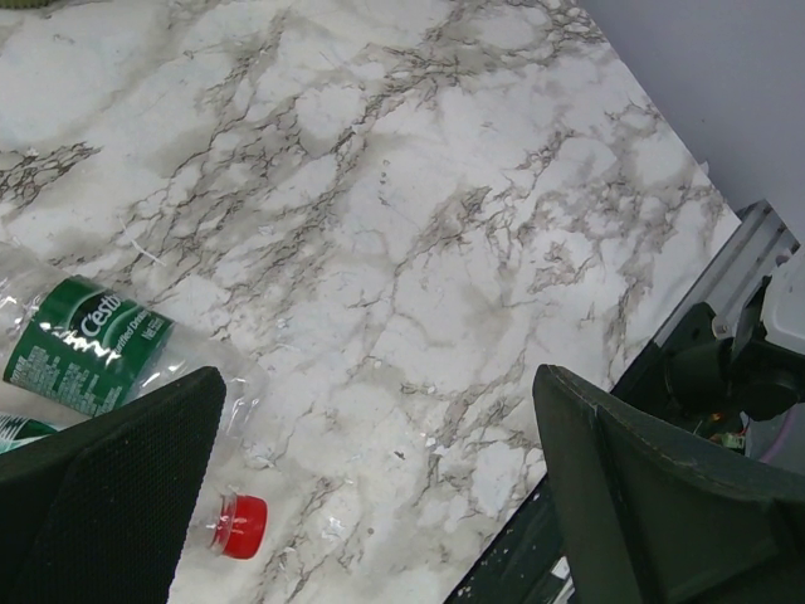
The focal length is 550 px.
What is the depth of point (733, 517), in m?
0.065
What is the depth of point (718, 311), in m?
0.579
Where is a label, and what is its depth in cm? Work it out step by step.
Location: (93, 339)
Edge pixels: (62, 403), (114, 293)
Size in pixels = sqrt((114 - 62)^2 + (403 - 293)^2) = 122 px
Actual size: about 6.0 cm
Distance from the camera = focal length * actual size / size in pixels = 550 * 6.0 / 122 = 27.0 cm
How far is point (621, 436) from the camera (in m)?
0.096
